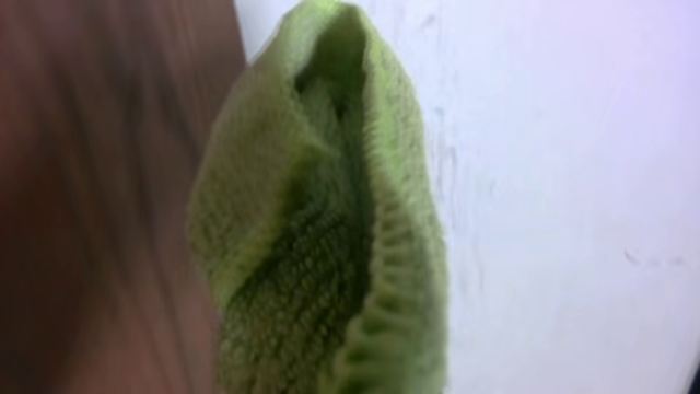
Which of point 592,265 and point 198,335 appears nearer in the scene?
point 198,335

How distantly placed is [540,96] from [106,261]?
30.5 cm

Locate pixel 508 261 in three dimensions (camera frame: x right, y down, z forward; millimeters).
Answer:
(147, 59, 334)

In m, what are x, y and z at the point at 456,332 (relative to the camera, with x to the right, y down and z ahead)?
(0.114, 0.147, 0.387)

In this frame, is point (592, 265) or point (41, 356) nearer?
point (41, 356)

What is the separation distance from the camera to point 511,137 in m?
0.280

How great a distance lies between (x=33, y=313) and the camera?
165mm

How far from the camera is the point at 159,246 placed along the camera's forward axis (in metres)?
0.226

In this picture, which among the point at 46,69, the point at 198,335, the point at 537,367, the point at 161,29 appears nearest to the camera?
the point at 46,69

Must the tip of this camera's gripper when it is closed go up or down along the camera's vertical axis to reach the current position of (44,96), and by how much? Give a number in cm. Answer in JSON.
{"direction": "up", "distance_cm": 8.1}

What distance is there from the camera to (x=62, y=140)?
0.171 metres

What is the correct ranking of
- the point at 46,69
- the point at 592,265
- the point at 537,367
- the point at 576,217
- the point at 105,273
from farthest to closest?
the point at 537,367 → the point at 592,265 → the point at 576,217 → the point at 105,273 → the point at 46,69

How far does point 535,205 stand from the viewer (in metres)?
0.304

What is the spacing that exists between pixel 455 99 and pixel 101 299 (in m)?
0.266

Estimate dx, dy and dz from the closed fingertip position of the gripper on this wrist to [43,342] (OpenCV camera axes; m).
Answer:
(-0.148, 0.036, 0.074)

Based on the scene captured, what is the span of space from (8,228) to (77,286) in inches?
1.71

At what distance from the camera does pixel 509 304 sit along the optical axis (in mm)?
359

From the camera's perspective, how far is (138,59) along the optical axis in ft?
0.668

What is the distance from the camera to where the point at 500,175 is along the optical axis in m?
0.296

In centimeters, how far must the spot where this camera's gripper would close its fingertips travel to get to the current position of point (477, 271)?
27.9

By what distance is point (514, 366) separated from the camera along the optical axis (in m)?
0.400

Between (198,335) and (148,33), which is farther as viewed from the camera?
(198,335)

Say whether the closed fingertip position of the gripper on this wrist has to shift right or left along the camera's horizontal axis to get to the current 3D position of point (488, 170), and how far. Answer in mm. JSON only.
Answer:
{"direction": "right", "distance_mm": 114}

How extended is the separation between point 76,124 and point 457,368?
42.7 cm

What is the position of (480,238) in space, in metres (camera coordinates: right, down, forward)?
(0.118, 0.037, 0.326)

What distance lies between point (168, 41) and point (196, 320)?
0.631ft

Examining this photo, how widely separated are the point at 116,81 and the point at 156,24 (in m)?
0.047
